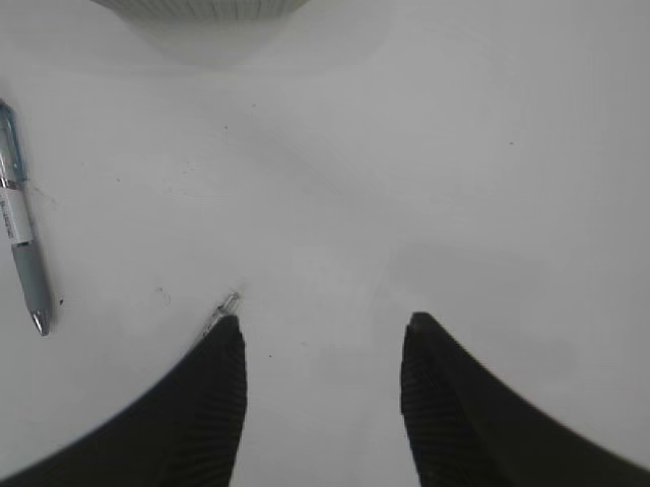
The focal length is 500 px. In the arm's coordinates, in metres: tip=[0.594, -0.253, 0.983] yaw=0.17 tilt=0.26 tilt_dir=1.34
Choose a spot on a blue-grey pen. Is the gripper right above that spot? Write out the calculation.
Blue-grey pen: at (27, 259)
Spot straight below the gripper: (283, 207)
Offset right in the image ≈ -0.145 m
Offset up in the image ≈ -0.025 m
Image right, in the arm's axes = (cos(yaw), sin(yaw)) = (cos(0.17), sin(0.17)) = (0.986, 0.169)
Image up, in the arm's axes = (-sin(yaw), cos(yaw)) = (-0.169, 0.986)
Move = offset right · image right + offset up · image up = -0.145 · (0.986, 0.169) + (-0.025) · (-0.169, 0.986) = (-0.139, -0.049) m
Goal = tip + move = (0.594, -0.253) + (-0.139, -0.049) = (0.455, -0.302) m
Length of the move = √((-0.139)² + (-0.049)²) = 0.147 m
Lined up (within 0.02 m)? 0.147 ≥ 0.02, so no
